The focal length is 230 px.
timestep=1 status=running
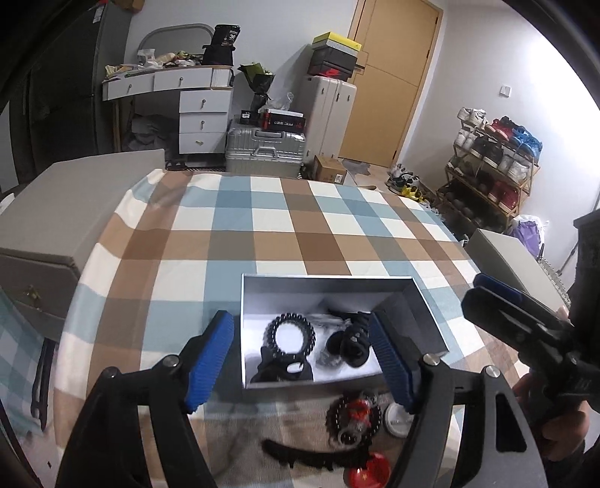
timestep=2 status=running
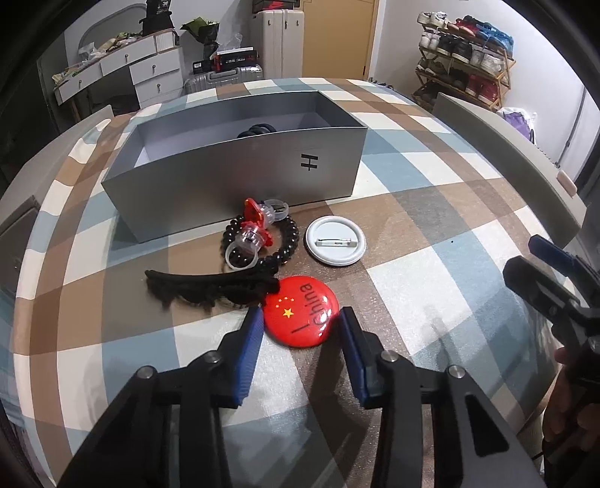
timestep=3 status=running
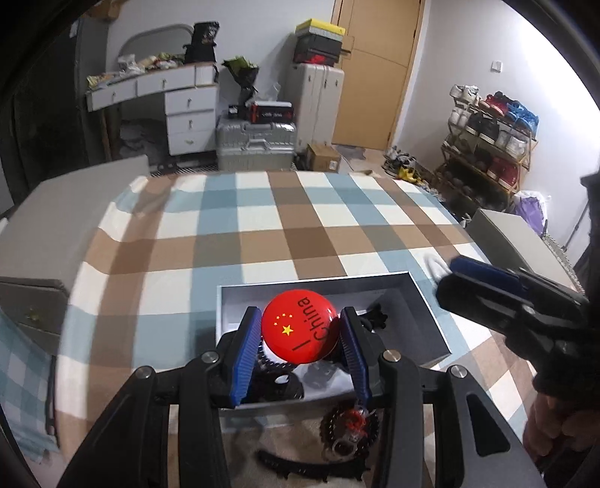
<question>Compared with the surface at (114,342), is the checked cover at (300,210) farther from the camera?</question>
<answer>Yes</answer>
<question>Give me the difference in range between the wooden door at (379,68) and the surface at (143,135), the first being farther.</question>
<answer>Around 277 mm</answer>
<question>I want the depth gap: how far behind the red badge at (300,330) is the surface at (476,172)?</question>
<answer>Around 988 mm</answer>
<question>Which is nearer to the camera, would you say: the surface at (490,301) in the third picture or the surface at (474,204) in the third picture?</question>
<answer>The surface at (490,301) in the third picture</answer>
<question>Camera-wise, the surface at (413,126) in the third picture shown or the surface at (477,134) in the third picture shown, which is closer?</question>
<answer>The surface at (477,134) in the third picture shown</answer>
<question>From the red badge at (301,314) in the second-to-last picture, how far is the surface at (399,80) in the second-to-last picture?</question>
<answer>Around 2341 mm</answer>
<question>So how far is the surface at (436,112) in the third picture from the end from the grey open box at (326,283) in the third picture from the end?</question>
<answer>Around 2378 mm</answer>
